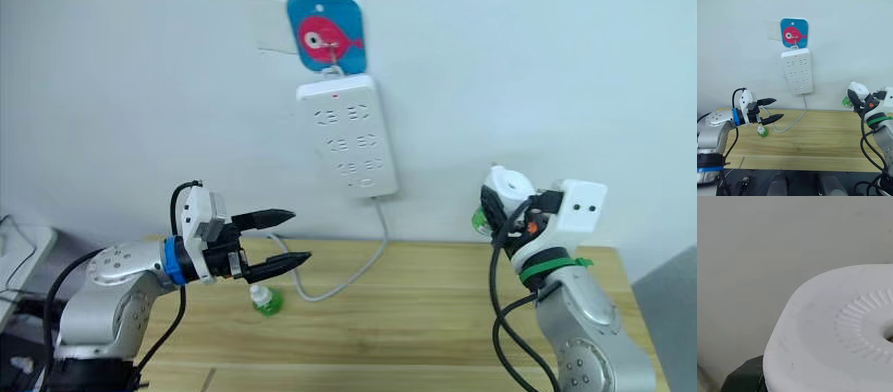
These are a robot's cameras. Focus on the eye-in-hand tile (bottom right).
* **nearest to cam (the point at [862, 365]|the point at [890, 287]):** The point at [862, 365].
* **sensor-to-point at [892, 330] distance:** 8.6 centimetres.
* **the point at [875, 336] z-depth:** 7.8 centimetres.
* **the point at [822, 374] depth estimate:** 6.9 centimetres.
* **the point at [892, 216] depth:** 16.7 centimetres.
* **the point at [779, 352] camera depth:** 7.7 centimetres.
